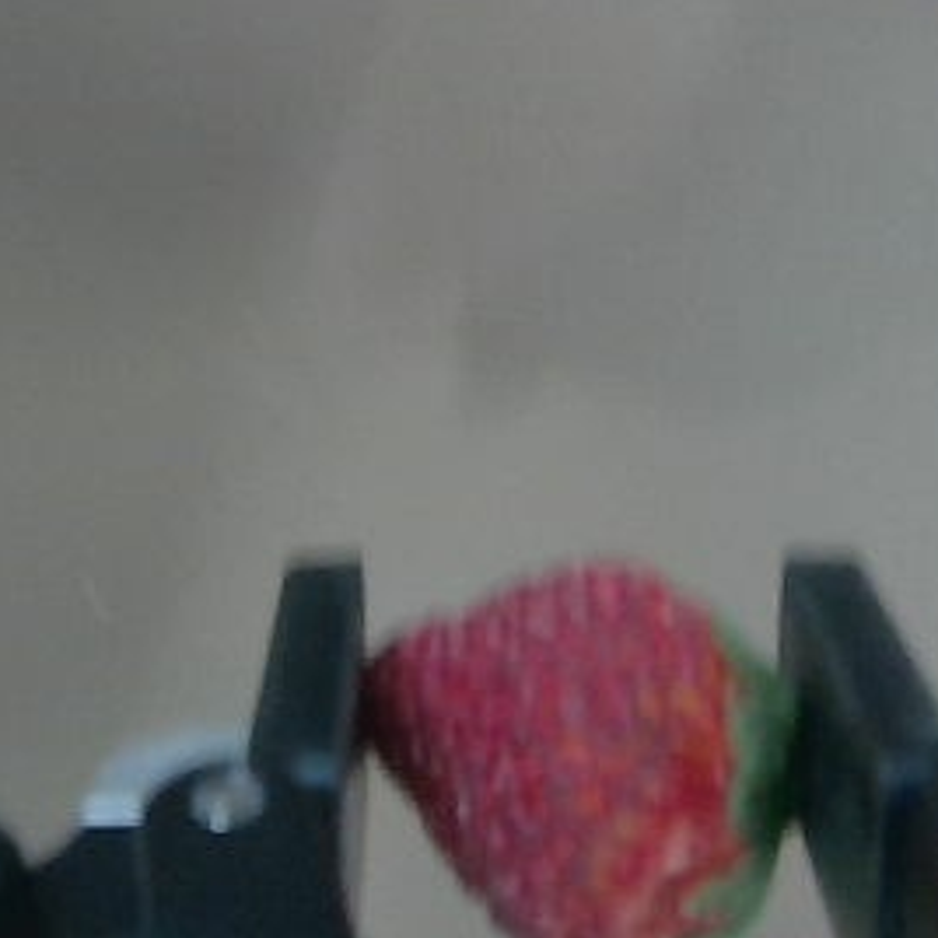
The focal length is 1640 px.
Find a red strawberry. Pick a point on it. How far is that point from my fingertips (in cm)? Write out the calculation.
Where the fingertips would meet: at (577, 661), depth ≈ 15.9 cm
Red strawberry: at (582, 733), depth ≈ 13.4 cm
Forward = object depth - fingertip depth = 13.4 - 15.9 = -2.5 cm
Right of the fingertips ≈ -0.1 cm
Down from the fingertips ≈ 0.0 cm
Total distance = √(forward² + right² + down²) = √((-2.5)² + (-0.1)² + 0.0²) = 2.5 cm
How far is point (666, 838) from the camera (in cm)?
13.2
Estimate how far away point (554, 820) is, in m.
0.133
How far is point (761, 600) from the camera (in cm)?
17.4
